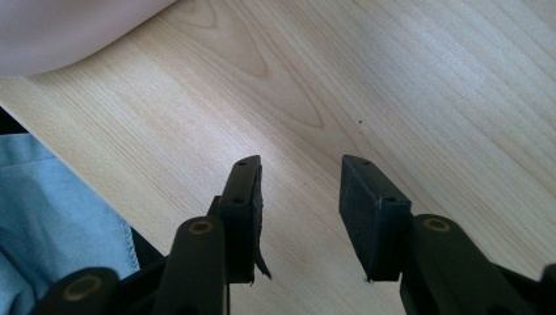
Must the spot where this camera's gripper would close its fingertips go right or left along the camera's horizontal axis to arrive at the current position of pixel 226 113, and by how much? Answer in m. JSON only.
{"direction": "left", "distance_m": 0.036}

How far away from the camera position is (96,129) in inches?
6.27

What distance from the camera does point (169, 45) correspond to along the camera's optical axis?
14.9 cm

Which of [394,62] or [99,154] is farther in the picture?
[99,154]

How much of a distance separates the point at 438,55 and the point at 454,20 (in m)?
0.017

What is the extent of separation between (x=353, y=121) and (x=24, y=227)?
0.279 metres

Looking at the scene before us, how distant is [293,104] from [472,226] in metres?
0.114

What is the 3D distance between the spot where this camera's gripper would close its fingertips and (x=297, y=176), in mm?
41

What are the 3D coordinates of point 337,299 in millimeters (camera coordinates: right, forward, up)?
(34, 161, -81)

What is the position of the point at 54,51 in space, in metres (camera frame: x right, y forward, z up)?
(-0.104, 0.131, 0.049)

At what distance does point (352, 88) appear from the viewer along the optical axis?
14.4 cm

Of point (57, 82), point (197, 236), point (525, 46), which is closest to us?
point (197, 236)

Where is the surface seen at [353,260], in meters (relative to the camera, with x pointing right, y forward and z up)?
(0.042, 0.157, -0.057)

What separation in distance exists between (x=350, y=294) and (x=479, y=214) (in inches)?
3.18

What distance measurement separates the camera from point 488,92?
0.139 meters

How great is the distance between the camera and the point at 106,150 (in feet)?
0.527

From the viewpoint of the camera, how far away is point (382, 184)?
0.263 feet

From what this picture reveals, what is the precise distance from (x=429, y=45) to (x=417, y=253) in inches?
4.52

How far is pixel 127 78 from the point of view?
15.3 cm

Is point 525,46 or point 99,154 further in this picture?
point 99,154

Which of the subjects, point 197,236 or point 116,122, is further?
point 116,122

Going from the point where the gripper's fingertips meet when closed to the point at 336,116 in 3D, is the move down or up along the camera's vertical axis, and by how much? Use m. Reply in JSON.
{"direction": "up", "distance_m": 0.028}

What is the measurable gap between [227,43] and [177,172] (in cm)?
7.4

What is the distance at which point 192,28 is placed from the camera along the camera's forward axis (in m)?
0.147

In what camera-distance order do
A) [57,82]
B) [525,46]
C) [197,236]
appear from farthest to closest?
[57,82] → [525,46] → [197,236]

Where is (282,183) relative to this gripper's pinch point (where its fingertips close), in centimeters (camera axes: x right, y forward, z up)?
(-0.6, 4.2, -0.7)

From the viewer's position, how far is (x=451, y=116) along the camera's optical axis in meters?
0.142
